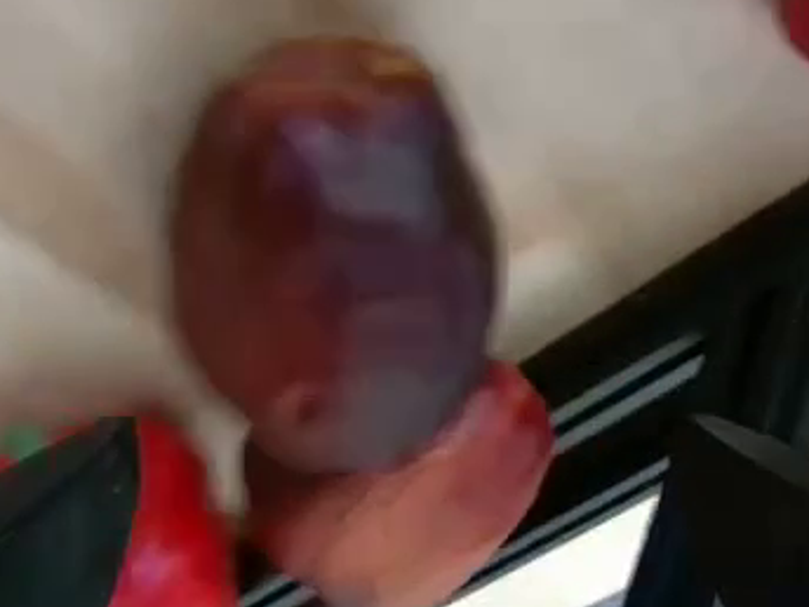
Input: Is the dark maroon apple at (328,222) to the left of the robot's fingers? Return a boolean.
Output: True
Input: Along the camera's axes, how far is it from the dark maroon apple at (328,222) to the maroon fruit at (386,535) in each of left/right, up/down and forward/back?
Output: Right by 1.1cm / down by 6.2cm / forward by 5.0cm.
